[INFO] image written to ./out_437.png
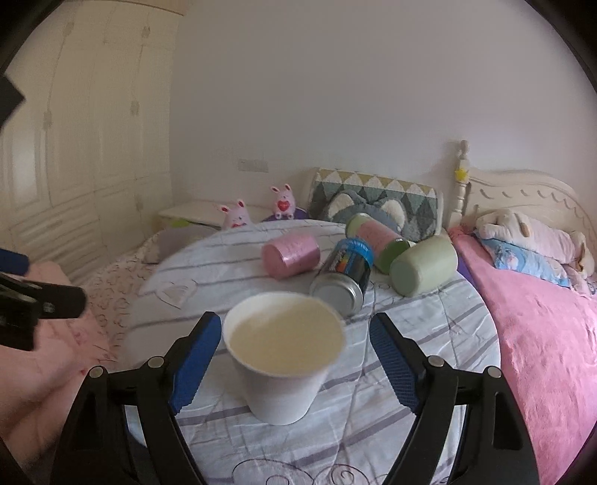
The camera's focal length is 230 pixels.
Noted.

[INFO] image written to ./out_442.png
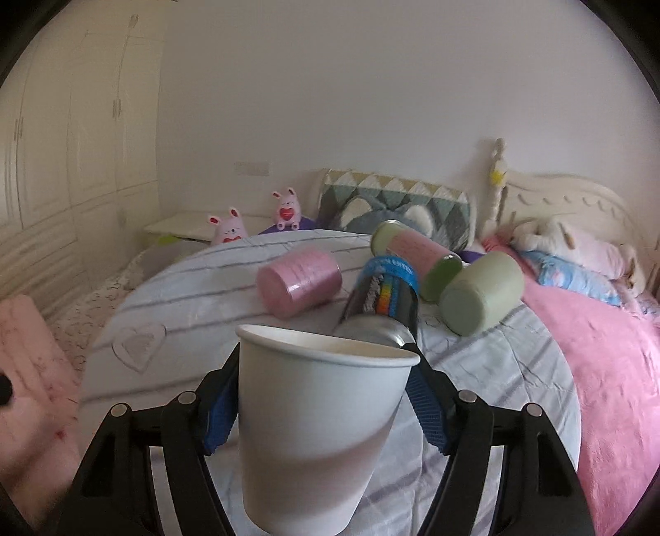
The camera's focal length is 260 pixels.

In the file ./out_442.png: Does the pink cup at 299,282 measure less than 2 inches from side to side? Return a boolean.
False
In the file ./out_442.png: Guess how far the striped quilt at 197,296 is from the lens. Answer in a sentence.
The estimated depth of the striped quilt at 197,296 from the camera is 10.6 inches.
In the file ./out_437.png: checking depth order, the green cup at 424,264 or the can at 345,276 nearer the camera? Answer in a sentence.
Between the green cup at 424,264 and the can at 345,276, the lens is nearest to the can.
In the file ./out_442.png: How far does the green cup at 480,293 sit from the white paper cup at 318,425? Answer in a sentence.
The green cup at 480,293 lies at a distance from the white paper cup at 318,425 of about 8.2 inches.
